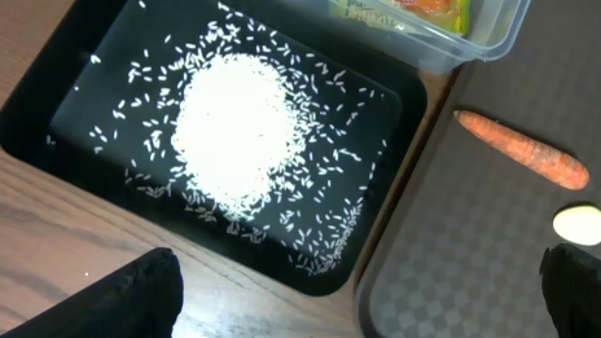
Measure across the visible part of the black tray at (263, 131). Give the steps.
Physical size: about 27.8 cm
Opposite edges: (54, 33), (387, 189)
Size in the image = sqrt((387 - 54)^2 + (189 - 33)^2) = 368 px
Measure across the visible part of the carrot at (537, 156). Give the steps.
Physical size: about 13.7 cm
Opposite edges: (455, 115), (587, 181)
Size in the image = sqrt((587 - 455)^2 + (181 - 115)^2) = 148 px
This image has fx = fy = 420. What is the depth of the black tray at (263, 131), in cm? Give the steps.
Depth = focal length * physical size / size in the image = 420 * 27.8 / 368 = 31.7 cm
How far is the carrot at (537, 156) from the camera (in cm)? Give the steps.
Depth = focal length * physical size / size in the image = 420 * 13.7 / 148 = 38.9 cm
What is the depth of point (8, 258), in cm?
31.0
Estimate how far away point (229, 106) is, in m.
0.35
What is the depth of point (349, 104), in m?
0.36
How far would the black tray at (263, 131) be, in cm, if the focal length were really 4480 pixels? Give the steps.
Depth = focal length * physical size / size in the image = 4480 * 27.8 / 368 = 338.4 cm
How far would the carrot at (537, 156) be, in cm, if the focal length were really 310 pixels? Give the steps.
Depth = focal length * physical size / size in the image = 310 * 13.7 / 148 = 28.7 cm
